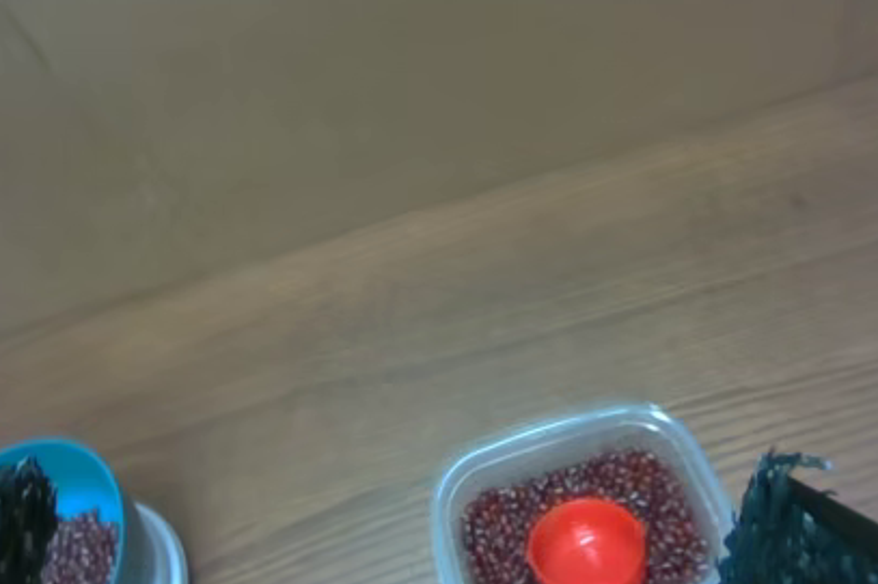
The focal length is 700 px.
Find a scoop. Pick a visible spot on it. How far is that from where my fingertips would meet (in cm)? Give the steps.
Where the fingertips would meet: at (400, 508), depth ~ 9.5 cm
Scoop: at (587, 541), depth ~ 41.6 cm
Ahead = object depth - fingertip depth = 41.6 - 9.5 = 32.1 cm
Right of the fingertips ~ 11.1 cm
Down from the fingertips ~ 13.9 cm
Total distance = sqrt(ahead**2 + right**2 + down**2) = sqrt(32.1**2 + 11.1**2 + 13.9**2) = 36.7 cm
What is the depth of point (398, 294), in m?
0.61
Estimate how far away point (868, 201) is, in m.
0.55
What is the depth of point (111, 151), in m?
0.55
